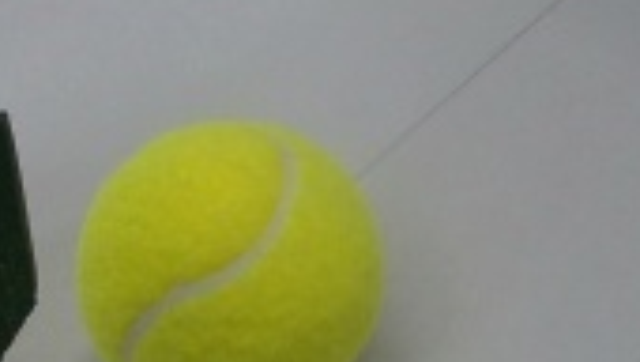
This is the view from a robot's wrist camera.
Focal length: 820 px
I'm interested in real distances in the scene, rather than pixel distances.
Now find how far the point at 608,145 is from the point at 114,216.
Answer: I get 0.160 m.
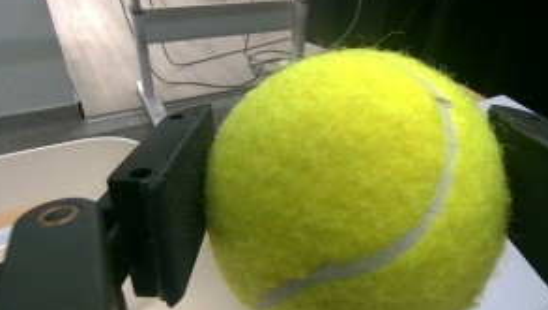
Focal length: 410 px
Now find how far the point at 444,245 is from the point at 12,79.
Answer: I get 1.887 m.
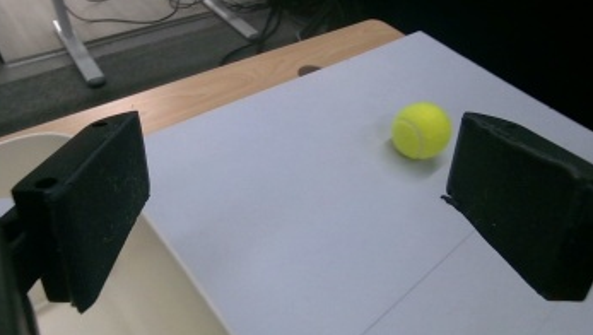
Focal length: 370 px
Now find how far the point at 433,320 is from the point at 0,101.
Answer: I get 1.615 m.
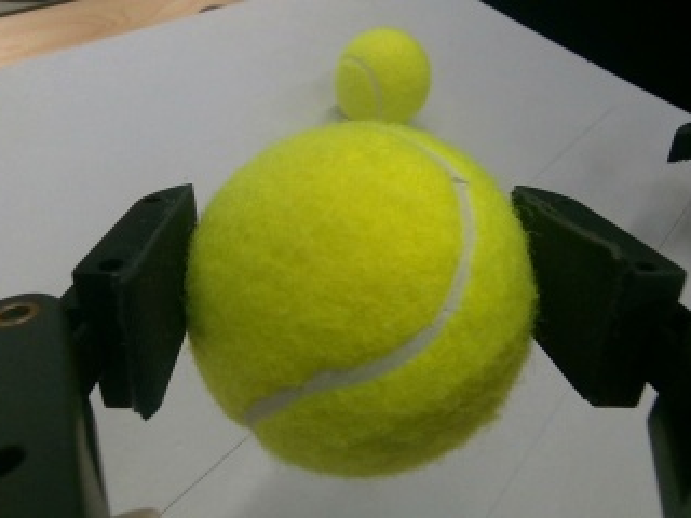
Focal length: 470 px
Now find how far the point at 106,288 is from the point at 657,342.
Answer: I get 0.087 m.
